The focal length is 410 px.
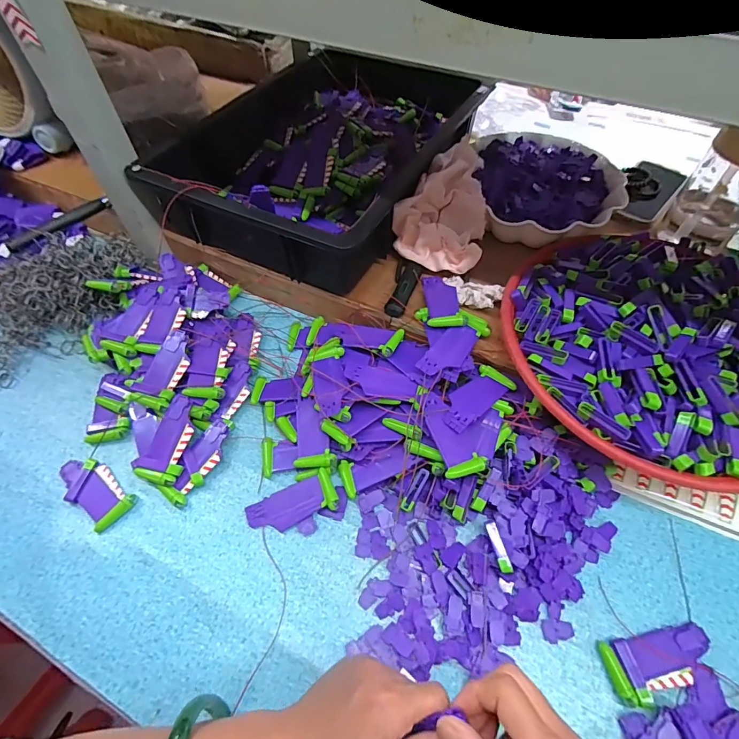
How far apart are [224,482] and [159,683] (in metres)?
0.169

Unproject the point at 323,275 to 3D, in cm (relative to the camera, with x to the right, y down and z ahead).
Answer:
(-5.3, -11.0, 47.7)

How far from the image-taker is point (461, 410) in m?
0.400

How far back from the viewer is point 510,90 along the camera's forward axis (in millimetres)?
927

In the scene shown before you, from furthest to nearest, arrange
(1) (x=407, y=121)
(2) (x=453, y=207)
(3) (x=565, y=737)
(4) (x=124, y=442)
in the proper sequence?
(1) (x=407, y=121) > (2) (x=453, y=207) > (4) (x=124, y=442) > (3) (x=565, y=737)

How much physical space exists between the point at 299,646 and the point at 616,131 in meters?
1.043

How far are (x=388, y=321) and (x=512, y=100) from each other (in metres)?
0.740

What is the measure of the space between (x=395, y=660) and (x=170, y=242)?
565 mm

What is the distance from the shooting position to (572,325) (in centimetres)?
42.6

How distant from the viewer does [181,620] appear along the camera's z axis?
1.184 feet

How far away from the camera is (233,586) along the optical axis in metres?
0.375

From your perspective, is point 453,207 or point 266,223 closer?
point 266,223

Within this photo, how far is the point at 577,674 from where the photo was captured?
1.109ft

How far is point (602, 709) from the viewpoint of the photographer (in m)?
0.325

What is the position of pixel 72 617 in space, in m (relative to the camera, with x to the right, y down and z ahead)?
(-0.263, 0.220, 0.363)

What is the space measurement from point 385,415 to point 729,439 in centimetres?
30.3

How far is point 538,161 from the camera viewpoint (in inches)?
21.01

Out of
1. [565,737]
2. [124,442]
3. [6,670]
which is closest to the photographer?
[565,737]

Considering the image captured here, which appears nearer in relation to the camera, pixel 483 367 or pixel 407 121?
pixel 483 367

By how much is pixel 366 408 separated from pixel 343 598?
0.583 ft

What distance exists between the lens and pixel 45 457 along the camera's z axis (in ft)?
1.463

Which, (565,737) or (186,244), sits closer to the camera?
(565,737)

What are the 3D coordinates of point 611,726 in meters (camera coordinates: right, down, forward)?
(0.189, 0.279, 0.319)
